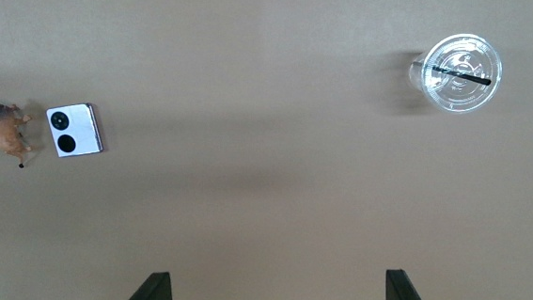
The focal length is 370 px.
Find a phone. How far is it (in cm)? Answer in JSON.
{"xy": [74, 131], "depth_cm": 61.2}
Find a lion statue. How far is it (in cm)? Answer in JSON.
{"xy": [12, 133], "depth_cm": 61.3}
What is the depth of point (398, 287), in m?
0.131
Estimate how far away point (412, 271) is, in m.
0.654
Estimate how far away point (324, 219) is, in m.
0.641
